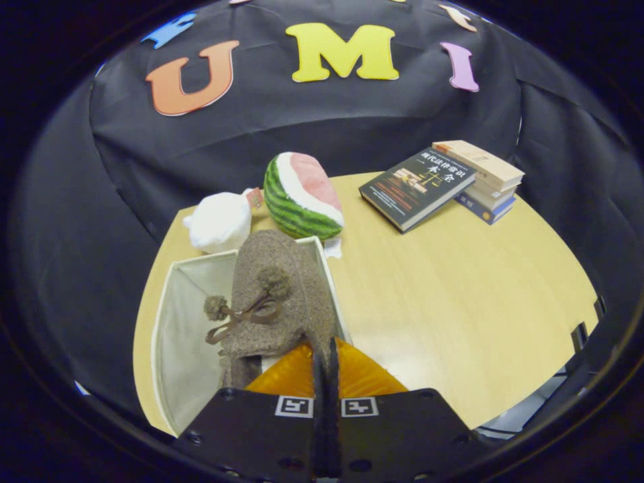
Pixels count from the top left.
Query: The open storage box at pixel (184, 335) or the plush watermelon slice at pixel (302, 196): which one is nearer the camera? Return JSON.
Result: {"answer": "open storage box"}
Query: So how much further back is the point at (381, 231) than the wooden table at pixel (469, 295), then (cm)? Roughly is fine. Return JSON.
Result: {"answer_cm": 16}
Query: what is distance of the point at (408, 292) to the camera
I need it in cm. Roughly is fine. Return JSON.
Result: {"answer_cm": 33}
Query: Tell me whether the point at (419, 312) is closer to the camera than the white plush toy at pixel (220, 221). Return JSON.
Result: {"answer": true}
Query: Which one is farther, camera-wise: the point at (443, 301) or the point at (297, 137)? Return JSON.
Result: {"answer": "point at (297, 137)"}
Query: The point at (432, 123): less than 150 cm from camera? Return JSON.
Result: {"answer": true}
